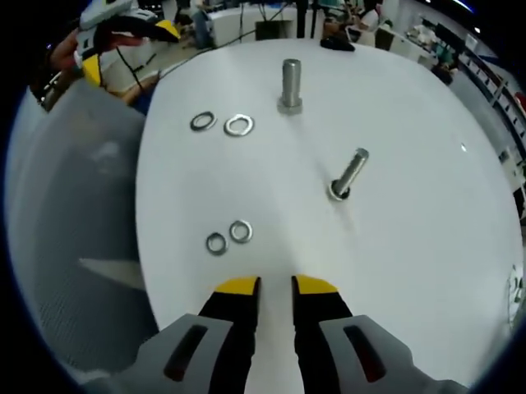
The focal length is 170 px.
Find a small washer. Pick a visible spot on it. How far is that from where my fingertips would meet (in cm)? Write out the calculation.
Where the fingertips would meet: at (274, 280), depth ≈ 12.5 cm
Small washer: at (240, 223), depth ≈ 14.2 cm
Ahead = object depth - fingertip depth = 14.2 - 12.5 = 1.7 cm
Right of the fingertips ≈ -2.8 cm
Down from the fingertips ≈ -4.3 cm
Distance = √(ahead² + right² + down²) = √(1.7² + (-2.8)² + (-4.3)²) = 5.4 cm
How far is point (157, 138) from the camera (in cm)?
19.1
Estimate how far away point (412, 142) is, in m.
0.175
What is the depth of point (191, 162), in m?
0.170
